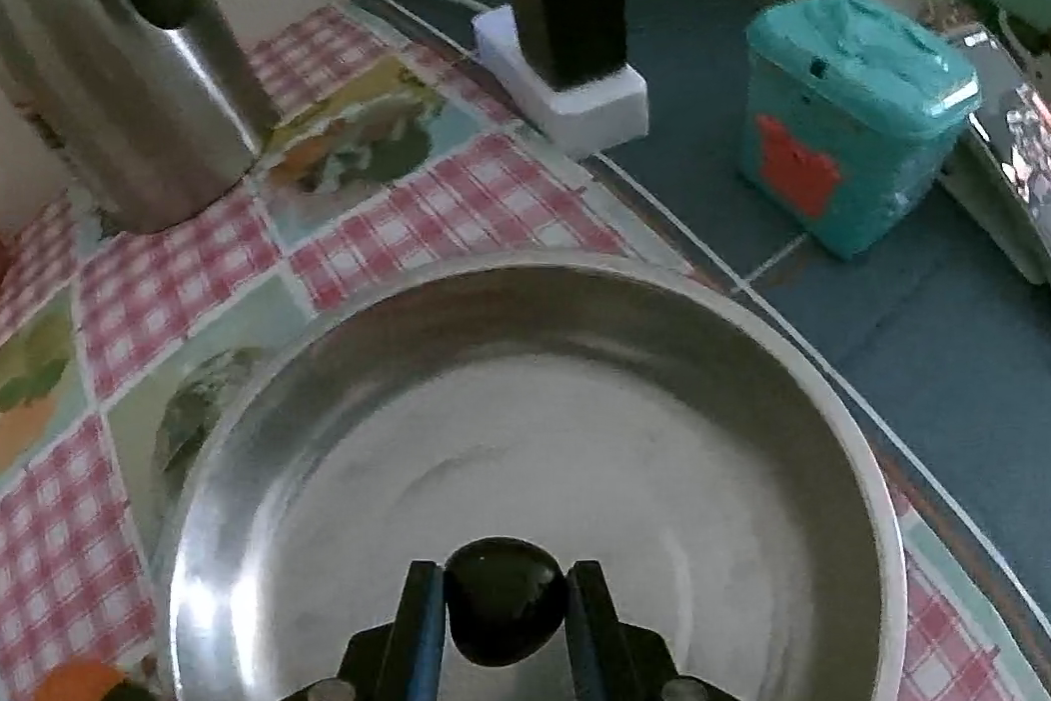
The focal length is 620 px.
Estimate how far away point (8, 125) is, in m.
0.312
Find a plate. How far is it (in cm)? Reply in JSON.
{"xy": [342, 376], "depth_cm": 22.2}
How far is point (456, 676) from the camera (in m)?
0.190
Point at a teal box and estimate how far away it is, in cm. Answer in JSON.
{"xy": [851, 116], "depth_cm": 16.3}
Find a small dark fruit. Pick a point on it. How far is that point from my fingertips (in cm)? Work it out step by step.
Where the fingertips would meet: at (502, 592), depth ≈ 12.9 cm
Small dark fruit: at (504, 613), depth ≈ 11.4 cm
Ahead = object depth − fingertip depth = 11.4 − 12.9 = -1.5 cm
Right of the fingertips ≈ 0.0 cm
Down from the fingertips ≈ 0.0 cm
Total distance = √(ahead² + right² + down²) = √((-1.5)² + 0.0² + 0.0²) = 1.5 cm
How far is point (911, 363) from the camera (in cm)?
20.2
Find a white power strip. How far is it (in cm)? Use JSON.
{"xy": [600, 112], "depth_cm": 25.2}
